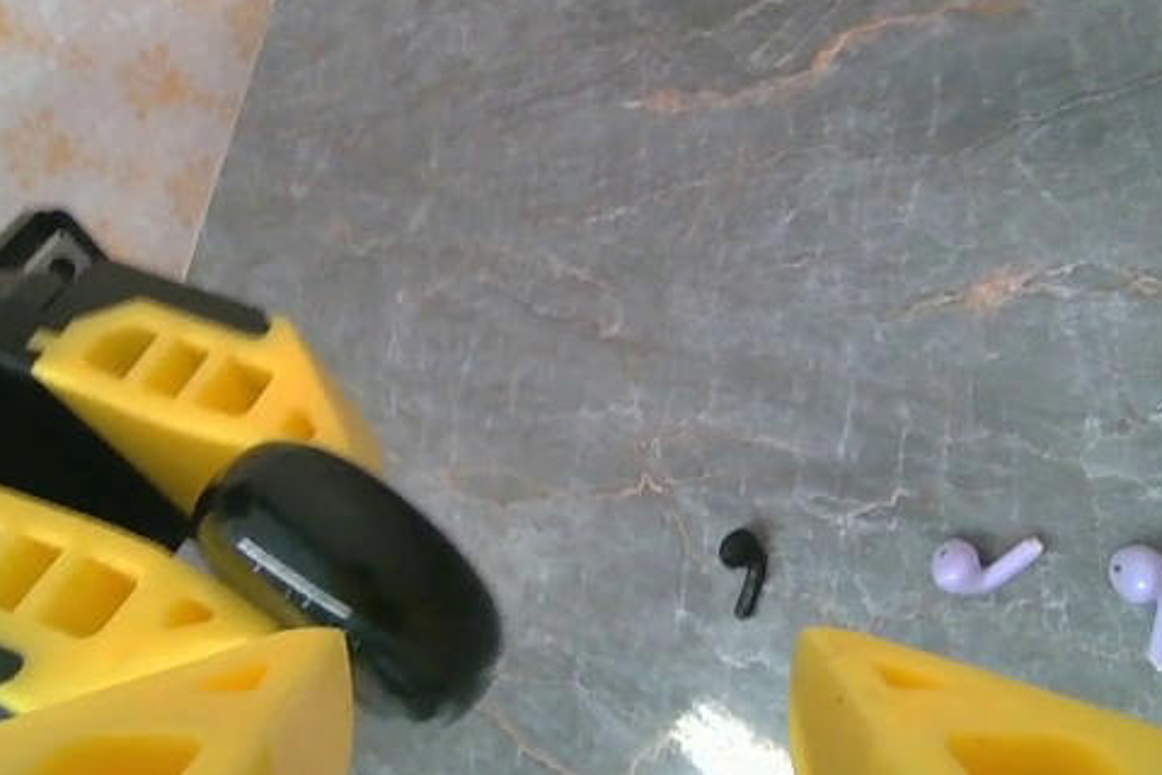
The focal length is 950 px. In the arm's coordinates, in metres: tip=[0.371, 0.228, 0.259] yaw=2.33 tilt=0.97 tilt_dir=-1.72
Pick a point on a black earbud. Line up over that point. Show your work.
Black earbud: pixel (741, 550)
Spot straight below the gripper: (1132, 598)
Error right in the picture: about -0.124 m
Error up in the picture: about 0.014 m
Picture right, in the arm's axes = (cos(yaw), sin(yaw)) = (cos(2.33), sin(2.33)) = (-0.688, 0.725)
Picture up, in the arm's axes = (-sin(yaw), cos(yaw)) = (-0.725, -0.688)
Move = error right * picture right + error up * picture up = -0.124 * (-0.688, 0.725) + 0.014 * (-0.725, -0.688) = (0.075, -0.100) m
New position = tip + move = (0.371, 0.228) + (0.075, -0.100) = (0.446, 0.128) m
Distance to move = sqrt(0.075^2 + (-0.100)^2) = 0.125 m
Lined up before moving (within 0.02 m)? 0.125 >= 0.02, so no
